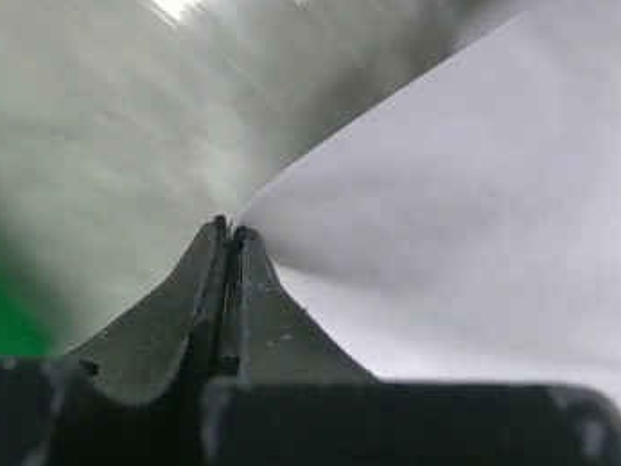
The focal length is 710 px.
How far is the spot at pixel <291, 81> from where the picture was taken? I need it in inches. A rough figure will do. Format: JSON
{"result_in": 8}
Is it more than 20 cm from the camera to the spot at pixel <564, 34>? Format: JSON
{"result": false}
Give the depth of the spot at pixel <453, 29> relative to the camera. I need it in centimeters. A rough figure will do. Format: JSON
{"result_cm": 18}
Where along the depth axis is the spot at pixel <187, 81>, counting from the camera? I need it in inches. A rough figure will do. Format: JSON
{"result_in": 8}
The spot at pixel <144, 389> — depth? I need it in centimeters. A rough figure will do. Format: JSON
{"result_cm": 7}
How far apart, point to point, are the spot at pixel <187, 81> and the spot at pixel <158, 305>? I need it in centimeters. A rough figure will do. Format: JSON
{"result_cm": 12}
